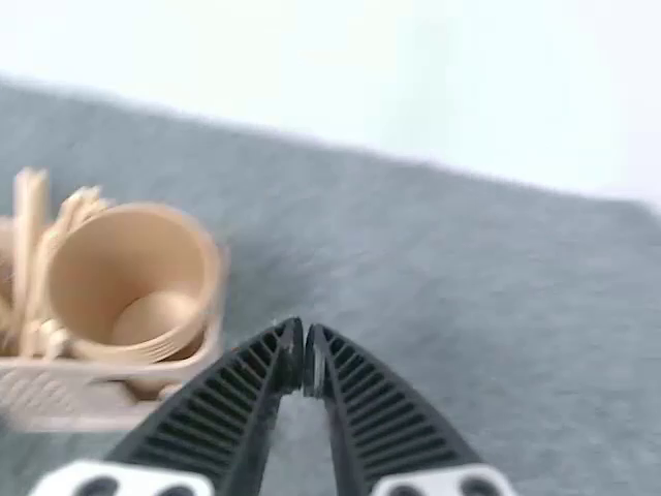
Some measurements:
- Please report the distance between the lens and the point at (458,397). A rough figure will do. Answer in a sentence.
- Its depth is about 400 mm.
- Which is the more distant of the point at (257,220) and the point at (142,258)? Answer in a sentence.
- The farther one is the point at (257,220).
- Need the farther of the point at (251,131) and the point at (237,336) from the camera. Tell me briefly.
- Farther: the point at (251,131)
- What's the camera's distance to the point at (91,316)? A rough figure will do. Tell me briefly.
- 292 mm, roughly.
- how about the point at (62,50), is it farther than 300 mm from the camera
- yes
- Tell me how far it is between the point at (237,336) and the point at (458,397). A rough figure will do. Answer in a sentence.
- My estimate is 194 mm.
